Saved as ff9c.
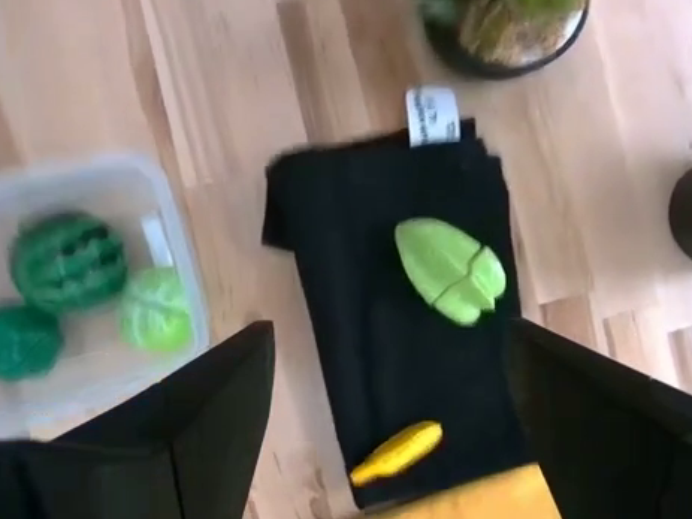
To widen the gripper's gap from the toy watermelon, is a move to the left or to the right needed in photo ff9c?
Right.
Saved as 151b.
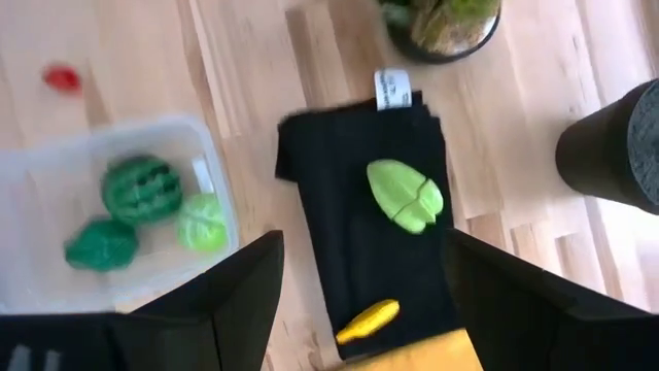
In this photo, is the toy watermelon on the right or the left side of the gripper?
Left.
